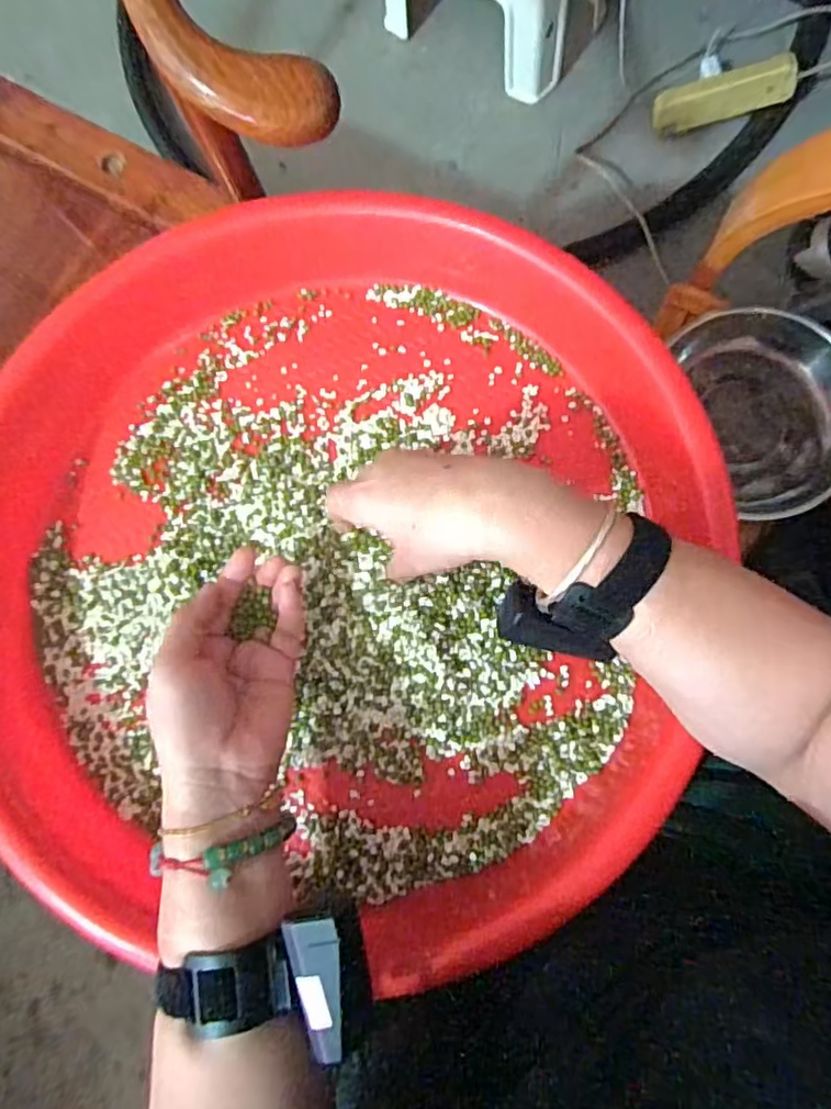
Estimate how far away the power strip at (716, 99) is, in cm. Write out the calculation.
Opposite edges: (651, 118), (799, 74)
Actual span ≈ 22.7 cm
Span in pixels = √((799 - 651)² + (118 - 74)²) = 154 px
Focal length ≈ 650 px
Depth = focal length × actual span / span in pixels = 650 × 22.7 / 154 = 95.8 cm
